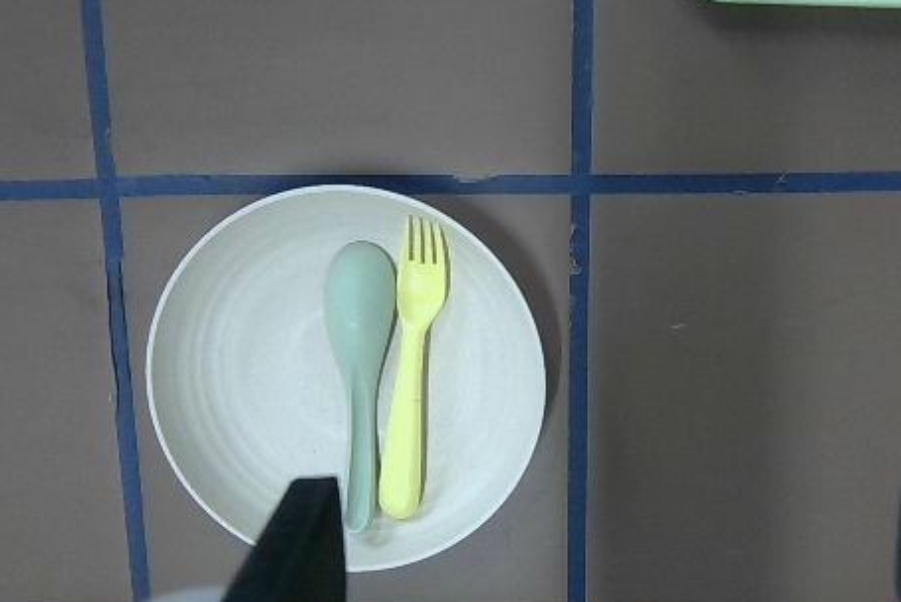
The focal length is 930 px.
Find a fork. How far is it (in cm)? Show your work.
Position in the image: (423, 263)
Endpoints: (401, 518), (428, 221)
Span in pixels = sqrt((428 - 401)**2 + (518 - 221)**2) = 298 px
True span ~ 15.5 cm
Distance from the camera = focal length * true span / span in pixels = 930 * 15.5 / 298 = 48.4 cm
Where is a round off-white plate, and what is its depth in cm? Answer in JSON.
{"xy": [247, 406], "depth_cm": 48.8}
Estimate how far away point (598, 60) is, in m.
0.454
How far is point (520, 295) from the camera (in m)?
0.451
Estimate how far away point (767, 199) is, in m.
0.465
